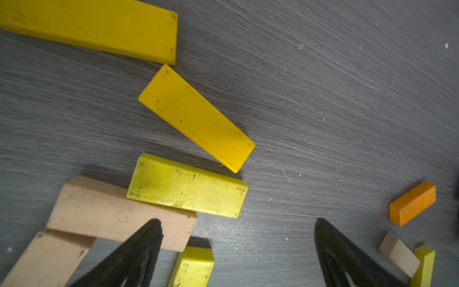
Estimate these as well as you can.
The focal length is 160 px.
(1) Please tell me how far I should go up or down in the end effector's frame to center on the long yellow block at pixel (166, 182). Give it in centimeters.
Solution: up: 0.7 centimeters
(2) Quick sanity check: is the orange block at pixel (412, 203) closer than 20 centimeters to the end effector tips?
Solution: no
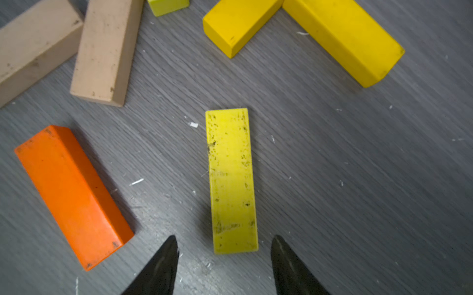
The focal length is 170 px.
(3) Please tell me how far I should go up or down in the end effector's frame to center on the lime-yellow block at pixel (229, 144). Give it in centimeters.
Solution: up: 4.1 centimeters
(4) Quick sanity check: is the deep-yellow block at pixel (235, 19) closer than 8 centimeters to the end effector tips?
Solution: no
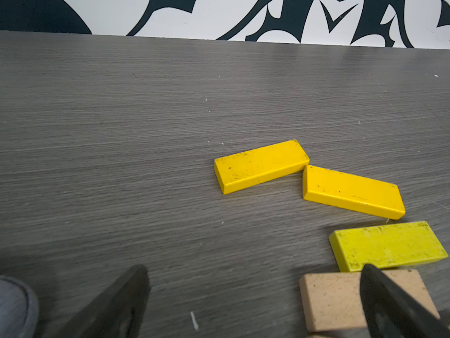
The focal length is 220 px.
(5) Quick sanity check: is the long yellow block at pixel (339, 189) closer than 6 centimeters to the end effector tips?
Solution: no
